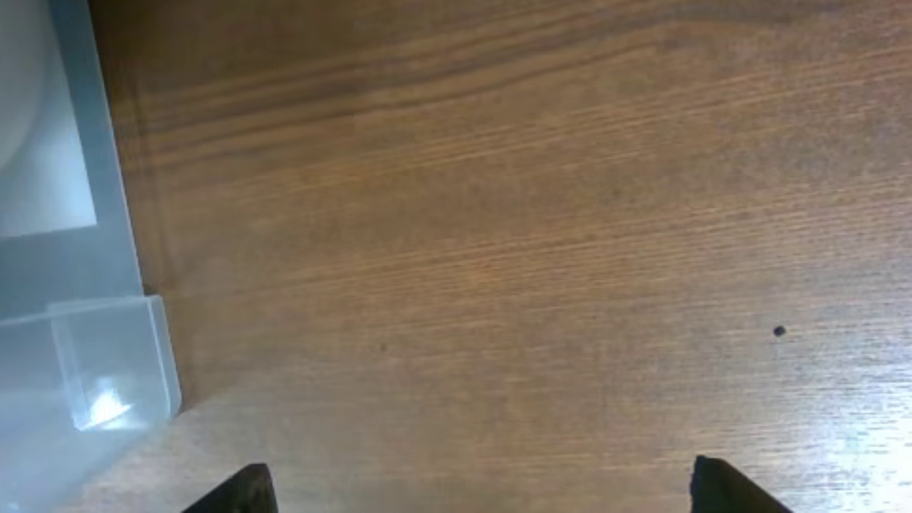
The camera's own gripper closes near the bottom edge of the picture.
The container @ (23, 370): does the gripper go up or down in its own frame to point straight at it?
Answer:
down
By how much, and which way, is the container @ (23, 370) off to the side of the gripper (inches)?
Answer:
left by 10 in
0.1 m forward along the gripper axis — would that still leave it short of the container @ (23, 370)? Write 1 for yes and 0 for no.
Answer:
1
